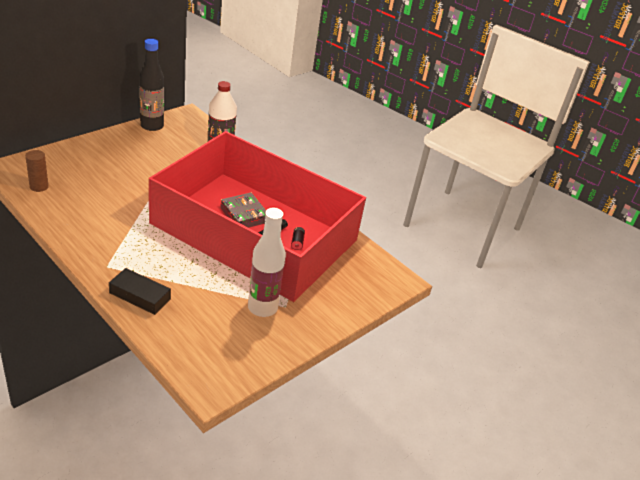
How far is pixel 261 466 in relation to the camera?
2.231m

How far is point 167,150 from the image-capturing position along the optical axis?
1.808 m

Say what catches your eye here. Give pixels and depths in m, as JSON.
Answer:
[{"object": "cylinder", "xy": [37, 170], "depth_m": 1.577}, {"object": "box", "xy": [140, 291], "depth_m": 1.375}]

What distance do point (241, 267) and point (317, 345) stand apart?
240 millimetres

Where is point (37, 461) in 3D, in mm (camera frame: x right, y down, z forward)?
(-832, 653, 2140)

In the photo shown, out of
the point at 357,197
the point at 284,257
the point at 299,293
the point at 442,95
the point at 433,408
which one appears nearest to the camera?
the point at 284,257

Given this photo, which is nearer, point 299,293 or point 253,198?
point 299,293

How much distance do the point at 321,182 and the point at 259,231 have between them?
17.5 cm

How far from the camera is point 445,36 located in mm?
3711

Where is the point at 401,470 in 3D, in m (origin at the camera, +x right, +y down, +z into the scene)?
(0.257, 0.726, 2.289)

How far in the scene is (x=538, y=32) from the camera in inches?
134.05

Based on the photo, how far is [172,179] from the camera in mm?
1576

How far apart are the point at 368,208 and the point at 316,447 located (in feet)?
4.384

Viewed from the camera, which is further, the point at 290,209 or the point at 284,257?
the point at 290,209

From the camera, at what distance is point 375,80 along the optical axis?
4101 mm

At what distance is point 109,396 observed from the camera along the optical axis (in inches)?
92.60

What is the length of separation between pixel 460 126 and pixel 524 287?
0.737 m

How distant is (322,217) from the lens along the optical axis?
1.652 metres
